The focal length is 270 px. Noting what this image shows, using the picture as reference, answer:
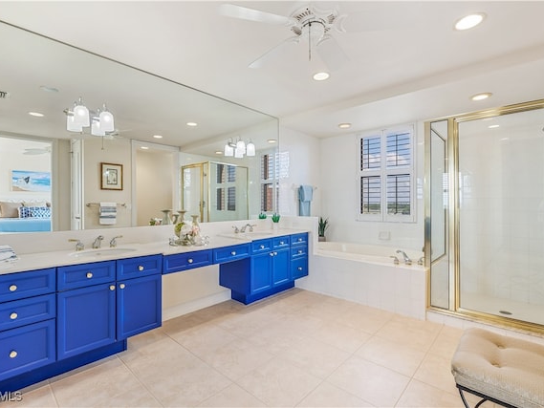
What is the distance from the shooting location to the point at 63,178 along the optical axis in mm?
2260

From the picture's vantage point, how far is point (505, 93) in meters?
2.89

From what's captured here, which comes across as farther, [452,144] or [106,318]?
[452,144]

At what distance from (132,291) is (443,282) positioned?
3.20 meters

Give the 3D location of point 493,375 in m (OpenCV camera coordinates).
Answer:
(1.06, 0.82, 1.35)

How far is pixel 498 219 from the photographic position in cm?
348

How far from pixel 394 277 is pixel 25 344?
3345 millimetres

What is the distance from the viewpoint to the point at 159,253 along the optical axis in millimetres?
2334

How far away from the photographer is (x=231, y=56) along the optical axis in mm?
2354

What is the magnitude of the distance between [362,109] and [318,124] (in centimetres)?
82

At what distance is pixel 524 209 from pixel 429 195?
1129 mm

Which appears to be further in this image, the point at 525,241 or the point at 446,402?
the point at 525,241

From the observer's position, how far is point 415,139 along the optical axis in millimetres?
4069

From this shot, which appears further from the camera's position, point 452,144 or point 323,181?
point 323,181

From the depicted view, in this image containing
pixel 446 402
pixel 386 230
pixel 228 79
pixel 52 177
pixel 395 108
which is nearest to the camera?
pixel 446 402

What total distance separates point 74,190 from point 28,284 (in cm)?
90

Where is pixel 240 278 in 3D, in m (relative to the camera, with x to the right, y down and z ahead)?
(-0.38, 0.88, 3.24)

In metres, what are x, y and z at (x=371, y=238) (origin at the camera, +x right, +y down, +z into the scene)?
(1.61, 0.56, 4.52)

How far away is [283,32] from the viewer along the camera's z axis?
2.05 m

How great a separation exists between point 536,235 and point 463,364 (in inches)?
106

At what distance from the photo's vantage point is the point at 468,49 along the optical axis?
2.30 metres

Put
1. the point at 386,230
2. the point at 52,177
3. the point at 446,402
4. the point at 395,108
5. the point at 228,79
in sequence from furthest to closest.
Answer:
the point at 386,230 > the point at 395,108 > the point at 228,79 > the point at 52,177 > the point at 446,402

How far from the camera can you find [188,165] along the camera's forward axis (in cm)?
312
